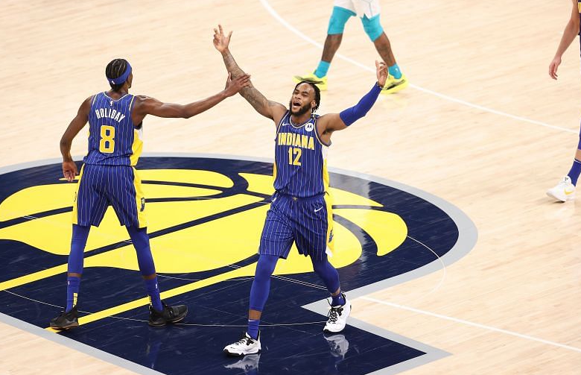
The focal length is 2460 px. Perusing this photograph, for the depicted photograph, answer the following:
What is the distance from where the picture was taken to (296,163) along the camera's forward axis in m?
17.0

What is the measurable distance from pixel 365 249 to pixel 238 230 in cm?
137

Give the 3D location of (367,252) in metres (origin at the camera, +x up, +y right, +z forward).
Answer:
(-0.55, 0.65, 20.81)

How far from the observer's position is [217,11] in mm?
36469

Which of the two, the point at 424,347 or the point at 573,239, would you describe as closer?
the point at 424,347

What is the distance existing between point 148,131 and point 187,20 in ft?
28.0

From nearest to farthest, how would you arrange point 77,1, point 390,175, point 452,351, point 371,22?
point 452,351 → point 390,175 → point 371,22 → point 77,1

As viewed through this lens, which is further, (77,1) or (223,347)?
(77,1)

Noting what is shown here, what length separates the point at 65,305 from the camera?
18.8 metres

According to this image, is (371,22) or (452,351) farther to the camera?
(371,22)

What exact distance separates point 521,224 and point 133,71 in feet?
33.7

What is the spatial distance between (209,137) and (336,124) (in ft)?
32.7

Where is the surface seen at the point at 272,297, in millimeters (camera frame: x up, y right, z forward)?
(-850, -142, 19125)

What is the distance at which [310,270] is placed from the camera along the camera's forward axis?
20.1m

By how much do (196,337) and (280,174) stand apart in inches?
57.4

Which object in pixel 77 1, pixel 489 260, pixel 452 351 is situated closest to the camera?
pixel 452 351

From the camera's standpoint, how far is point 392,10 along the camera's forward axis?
3644cm

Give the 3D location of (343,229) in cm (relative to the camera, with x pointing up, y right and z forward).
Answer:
(-38, 47, 2183)

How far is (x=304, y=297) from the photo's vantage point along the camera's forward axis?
19047 mm

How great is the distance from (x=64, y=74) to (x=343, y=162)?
708 cm

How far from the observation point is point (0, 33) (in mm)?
35065

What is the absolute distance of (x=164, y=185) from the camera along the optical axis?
24.0 meters

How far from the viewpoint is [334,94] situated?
29.7 m
